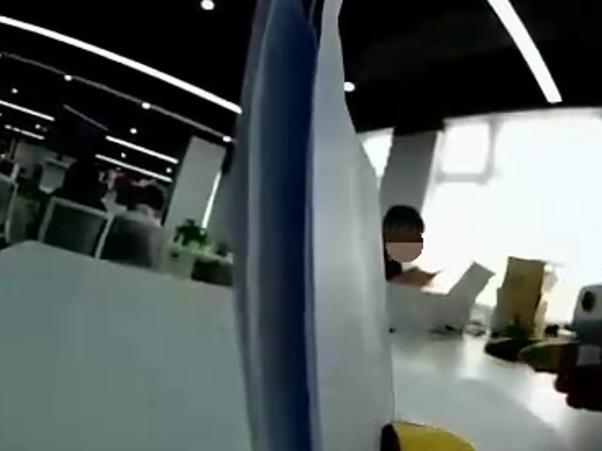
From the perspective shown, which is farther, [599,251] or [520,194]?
[520,194]

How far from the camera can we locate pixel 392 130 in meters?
3.93

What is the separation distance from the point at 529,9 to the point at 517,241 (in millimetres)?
1837

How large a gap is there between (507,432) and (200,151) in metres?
6.18

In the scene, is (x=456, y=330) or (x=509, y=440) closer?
(x=509, y=440)

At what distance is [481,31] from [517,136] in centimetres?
99.1

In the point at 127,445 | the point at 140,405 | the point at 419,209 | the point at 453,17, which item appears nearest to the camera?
the point at 127,445

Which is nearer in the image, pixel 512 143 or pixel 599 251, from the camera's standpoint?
pixel 599 251

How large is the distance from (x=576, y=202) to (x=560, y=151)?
0.49 metres

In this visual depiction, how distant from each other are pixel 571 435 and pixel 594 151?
2632mm

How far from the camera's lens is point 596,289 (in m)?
0.28

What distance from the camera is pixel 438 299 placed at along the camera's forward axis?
3.777 feet

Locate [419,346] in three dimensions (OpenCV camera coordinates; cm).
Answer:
(28.5, 29.9, 78.0)

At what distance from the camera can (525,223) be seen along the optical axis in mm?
2264

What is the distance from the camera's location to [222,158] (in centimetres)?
620.5

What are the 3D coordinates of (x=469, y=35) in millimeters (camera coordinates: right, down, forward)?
(1275, -1613, 2287)

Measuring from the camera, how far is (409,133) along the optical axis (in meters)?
3.70

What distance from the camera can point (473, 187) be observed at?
9.140ft

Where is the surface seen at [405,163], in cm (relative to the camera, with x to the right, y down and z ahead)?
(111.1, -68.9, 358.6)

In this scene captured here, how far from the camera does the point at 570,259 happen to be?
187.5 cm

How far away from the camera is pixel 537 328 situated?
140.8 centimetres

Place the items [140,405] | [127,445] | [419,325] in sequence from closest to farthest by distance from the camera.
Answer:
[127,445]
[140,405]
[419,325]

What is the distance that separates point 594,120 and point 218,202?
6734 millimetres
